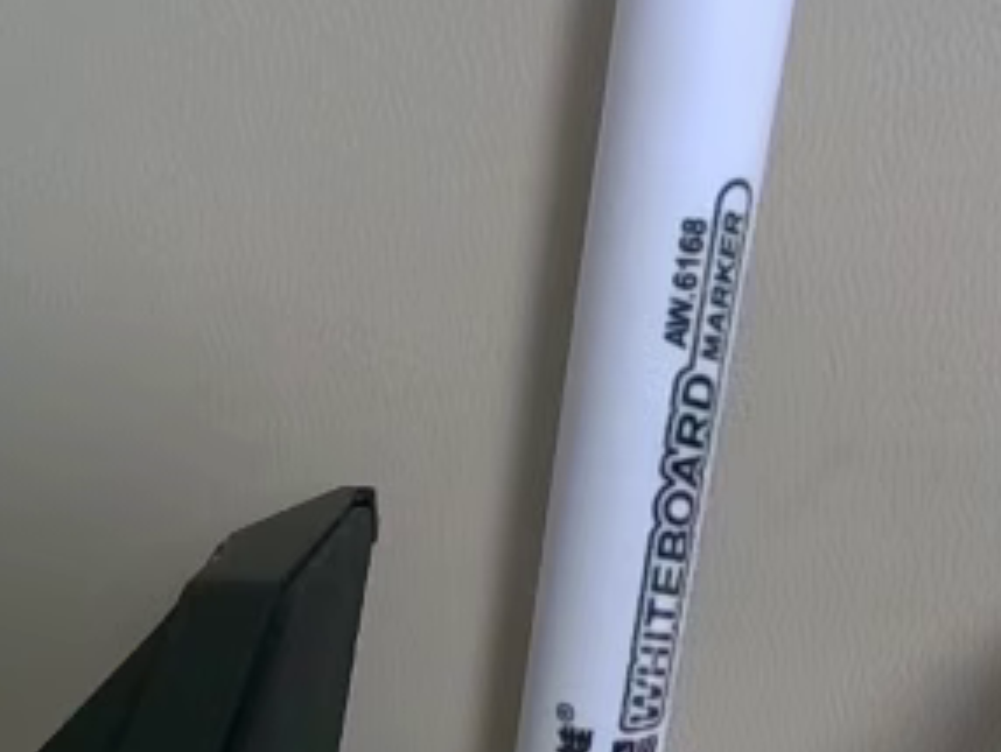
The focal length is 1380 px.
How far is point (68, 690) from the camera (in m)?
0.144
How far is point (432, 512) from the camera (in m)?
0.135
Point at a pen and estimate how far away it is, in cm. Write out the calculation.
Location: (645, 487)
Edge pixels: (553, 464), (706, 485)
Apparent span = √((706 − 553)² + (485 − 464)²) = 154 px
Actual span ≈ 1.4 cm
Depth = focal length × actual span / apparent span = 1380 × 1.4 / 154 = 12.5 cm
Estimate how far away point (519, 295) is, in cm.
12.9
